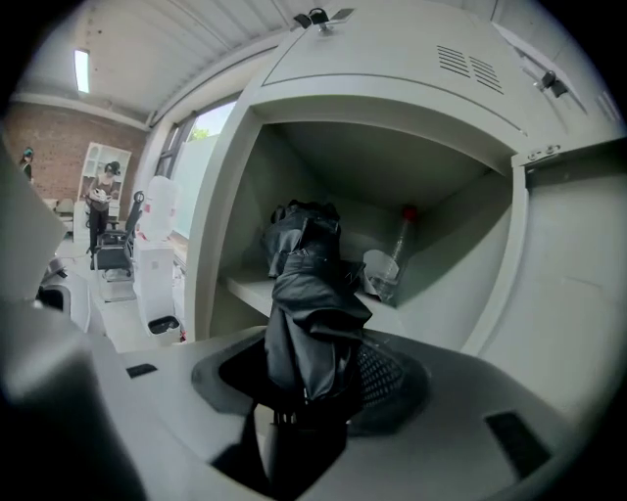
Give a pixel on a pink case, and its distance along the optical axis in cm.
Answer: Not found
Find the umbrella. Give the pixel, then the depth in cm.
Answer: (x=305, y=294), 6.9 cm
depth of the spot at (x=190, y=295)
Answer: 14.5 cm
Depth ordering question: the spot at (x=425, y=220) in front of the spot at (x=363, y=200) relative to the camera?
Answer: Yes
